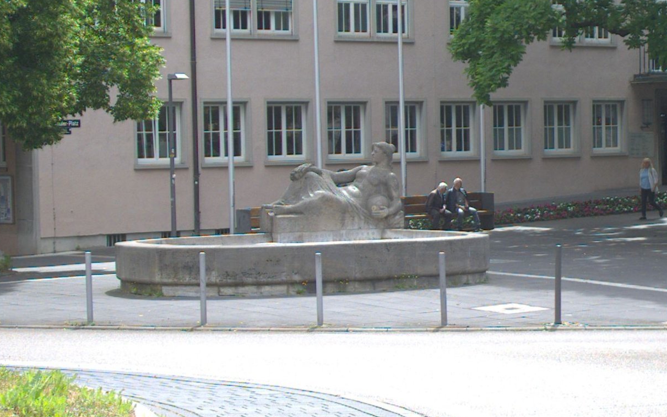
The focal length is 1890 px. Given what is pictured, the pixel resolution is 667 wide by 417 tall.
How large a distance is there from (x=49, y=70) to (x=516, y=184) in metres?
21.6

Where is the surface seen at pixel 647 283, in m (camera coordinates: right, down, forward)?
(4.97, 1.18, 29.70)

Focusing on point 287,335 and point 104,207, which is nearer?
point 287,335

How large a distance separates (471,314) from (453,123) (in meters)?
26.7

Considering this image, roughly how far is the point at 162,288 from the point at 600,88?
2852cm

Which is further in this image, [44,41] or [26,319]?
[44,41]

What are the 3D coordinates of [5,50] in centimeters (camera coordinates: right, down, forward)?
(-548, -263, 3181)

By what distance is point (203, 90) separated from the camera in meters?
47.3

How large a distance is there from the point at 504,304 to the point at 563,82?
28.4 meters

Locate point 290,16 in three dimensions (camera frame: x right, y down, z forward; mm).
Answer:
(-1100, -4910, 48855)

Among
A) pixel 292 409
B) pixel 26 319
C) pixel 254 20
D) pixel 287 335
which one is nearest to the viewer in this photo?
pixel 292 409

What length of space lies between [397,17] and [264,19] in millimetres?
4281

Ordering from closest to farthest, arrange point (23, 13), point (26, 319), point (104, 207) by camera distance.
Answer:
point (26, 319), point (23, 13), point (104, 207)

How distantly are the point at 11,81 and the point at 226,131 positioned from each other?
15.0 m

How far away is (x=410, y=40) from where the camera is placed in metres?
50.9

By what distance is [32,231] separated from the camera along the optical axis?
4653 centimetres

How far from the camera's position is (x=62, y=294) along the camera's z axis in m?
29.9

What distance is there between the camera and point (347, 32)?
49753 millimetres

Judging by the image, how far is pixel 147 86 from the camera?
37044 millimetres

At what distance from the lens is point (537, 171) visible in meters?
53.7

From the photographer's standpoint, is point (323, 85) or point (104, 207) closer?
point (104, 207)

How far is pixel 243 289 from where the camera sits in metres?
27.9

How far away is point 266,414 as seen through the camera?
14.3 metres
